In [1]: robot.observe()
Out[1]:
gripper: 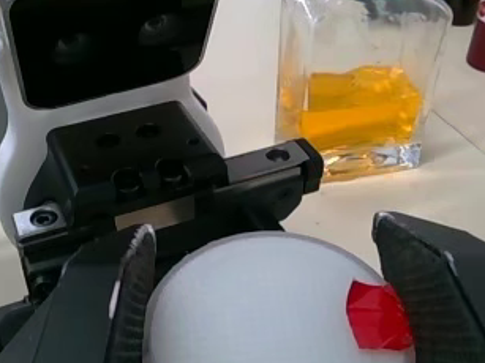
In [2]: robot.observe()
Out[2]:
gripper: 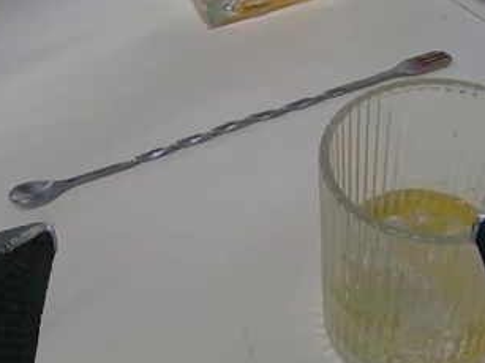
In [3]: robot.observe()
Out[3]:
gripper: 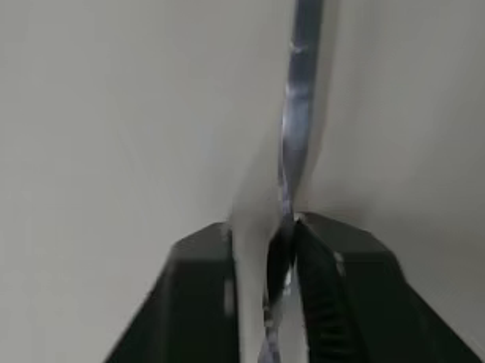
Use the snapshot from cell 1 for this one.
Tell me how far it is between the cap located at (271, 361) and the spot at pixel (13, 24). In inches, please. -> 2.8
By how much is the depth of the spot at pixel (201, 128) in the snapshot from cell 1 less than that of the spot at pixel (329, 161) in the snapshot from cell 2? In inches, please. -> 1.6
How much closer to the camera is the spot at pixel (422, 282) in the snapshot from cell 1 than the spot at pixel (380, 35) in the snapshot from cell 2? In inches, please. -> 11.7
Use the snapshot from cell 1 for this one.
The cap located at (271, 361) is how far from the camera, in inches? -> 3.1
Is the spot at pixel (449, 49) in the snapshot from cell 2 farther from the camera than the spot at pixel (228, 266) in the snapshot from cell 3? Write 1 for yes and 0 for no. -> 1
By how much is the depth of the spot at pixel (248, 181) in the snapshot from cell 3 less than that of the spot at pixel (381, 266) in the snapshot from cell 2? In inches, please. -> 3.1
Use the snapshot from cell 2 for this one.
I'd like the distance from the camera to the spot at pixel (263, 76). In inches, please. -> 14.3
